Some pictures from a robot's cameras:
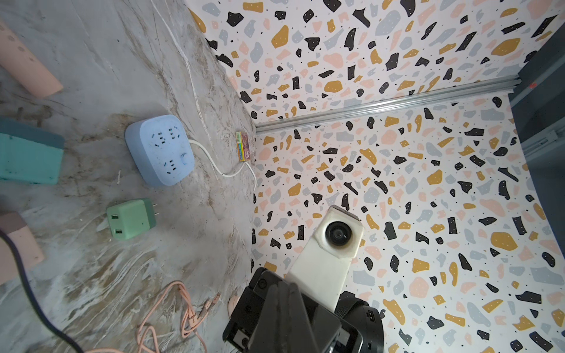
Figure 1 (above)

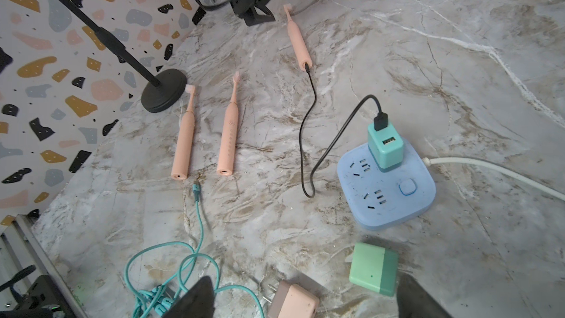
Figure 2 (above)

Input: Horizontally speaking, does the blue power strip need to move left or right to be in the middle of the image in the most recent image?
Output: Left
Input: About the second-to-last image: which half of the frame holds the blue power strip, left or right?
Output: Left
